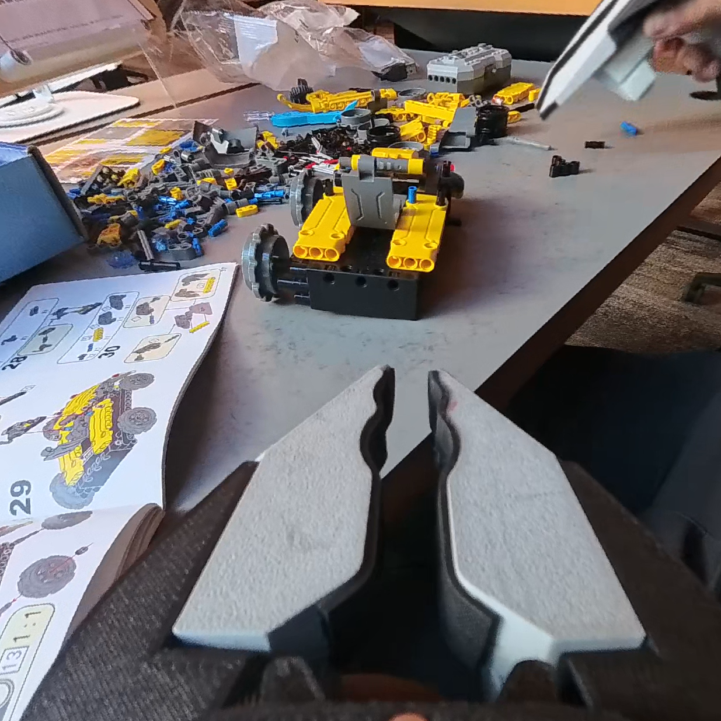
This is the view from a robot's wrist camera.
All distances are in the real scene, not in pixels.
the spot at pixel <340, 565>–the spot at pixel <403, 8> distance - 94.0 cm
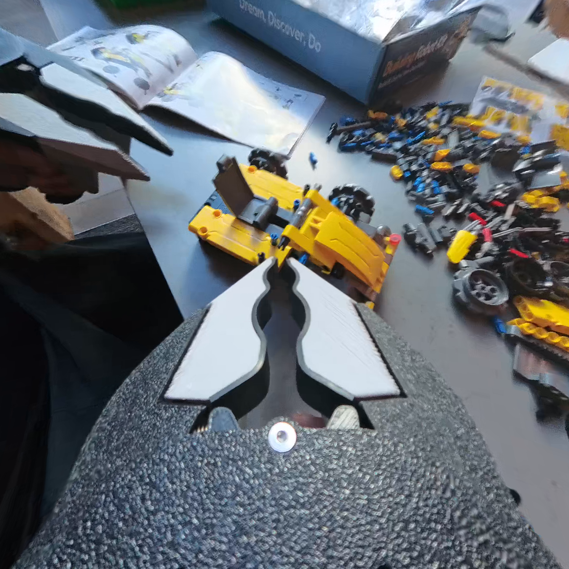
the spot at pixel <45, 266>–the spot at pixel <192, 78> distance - 27.5 cm
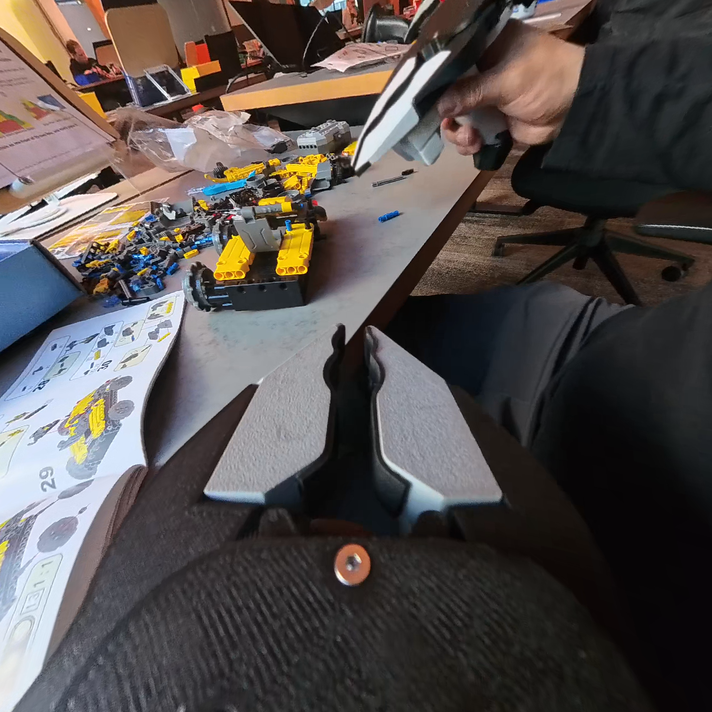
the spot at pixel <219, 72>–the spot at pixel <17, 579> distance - 263.2 cm
